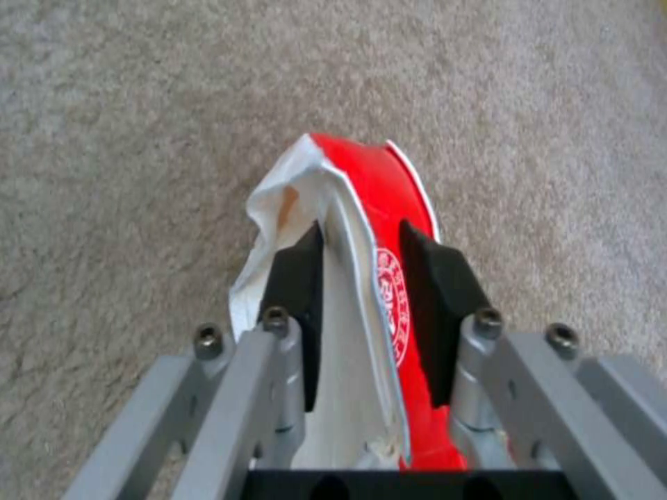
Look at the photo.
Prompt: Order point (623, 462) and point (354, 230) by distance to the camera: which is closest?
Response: point (623, 462)

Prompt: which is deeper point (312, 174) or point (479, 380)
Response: point (312, 174)

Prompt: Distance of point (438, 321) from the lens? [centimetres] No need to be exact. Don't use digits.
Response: nine centimetres

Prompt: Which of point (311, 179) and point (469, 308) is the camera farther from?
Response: point (311, 179)

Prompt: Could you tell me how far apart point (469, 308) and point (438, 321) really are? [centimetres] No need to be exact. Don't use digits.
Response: one centimetre

